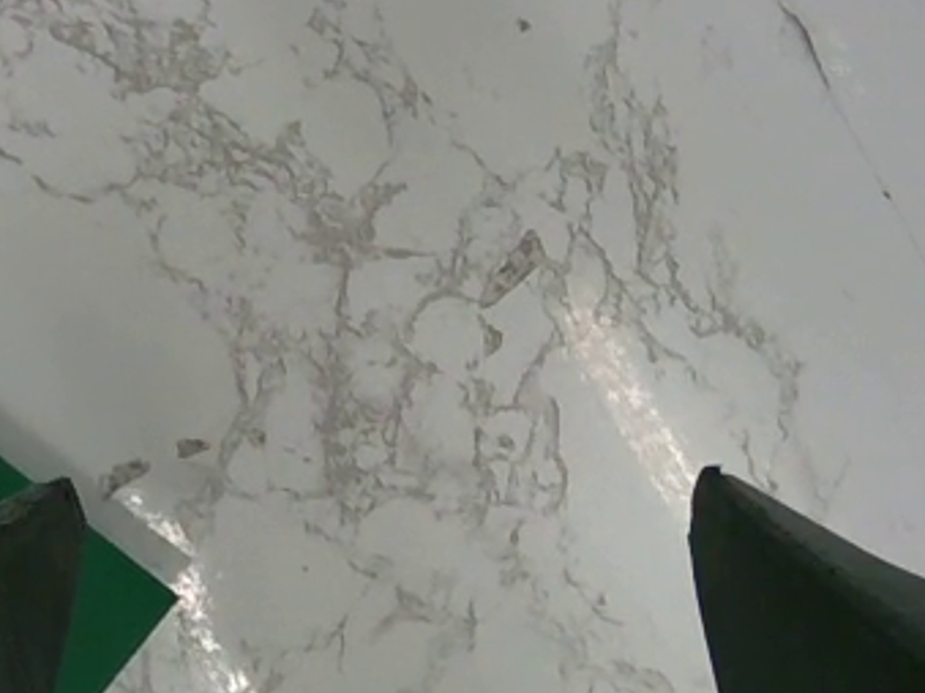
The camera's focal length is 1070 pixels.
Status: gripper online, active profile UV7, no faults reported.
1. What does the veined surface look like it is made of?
Marble or a marble-look material
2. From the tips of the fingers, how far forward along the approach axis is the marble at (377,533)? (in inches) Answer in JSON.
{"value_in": 3.2}
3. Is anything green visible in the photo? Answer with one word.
Yes
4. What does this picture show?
A pale surface with grey-brown veins, seen from above between two dark gripper fingers, with part of a flat green item at the lower left.
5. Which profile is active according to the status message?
The active profile is UV7.
